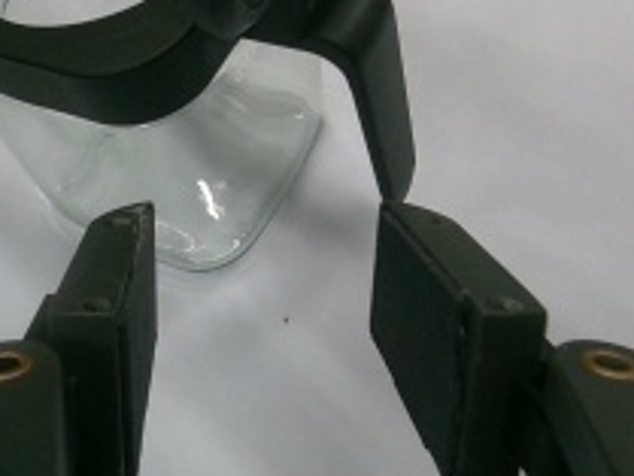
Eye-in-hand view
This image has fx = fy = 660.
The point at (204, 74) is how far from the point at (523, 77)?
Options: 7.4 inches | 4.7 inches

4.7 inches

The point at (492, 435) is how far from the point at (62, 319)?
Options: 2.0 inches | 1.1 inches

2.0 inches

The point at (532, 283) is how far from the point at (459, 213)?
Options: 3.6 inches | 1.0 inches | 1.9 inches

1.0 inches

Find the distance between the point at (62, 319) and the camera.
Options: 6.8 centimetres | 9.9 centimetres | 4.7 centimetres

6.8 centimetres

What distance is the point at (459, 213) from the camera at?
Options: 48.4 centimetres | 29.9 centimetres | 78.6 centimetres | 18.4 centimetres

18.4 centimetres

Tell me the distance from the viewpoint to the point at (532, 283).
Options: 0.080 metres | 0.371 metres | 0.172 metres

0.172 metres

